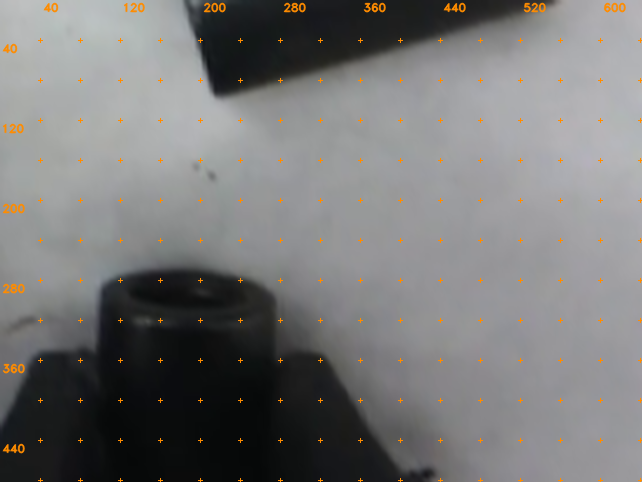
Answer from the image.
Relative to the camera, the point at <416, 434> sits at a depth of 5 inches.
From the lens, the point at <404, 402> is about 5 inches away.
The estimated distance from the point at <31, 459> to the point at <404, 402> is 2 inches.
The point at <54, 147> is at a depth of 5 inches.
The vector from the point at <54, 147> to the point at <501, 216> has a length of 2 inches.
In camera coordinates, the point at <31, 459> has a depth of 4 inches.
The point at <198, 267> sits 5 inches from the camera.
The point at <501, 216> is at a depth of 5 inches.
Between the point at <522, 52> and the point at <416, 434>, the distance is 2 inches.
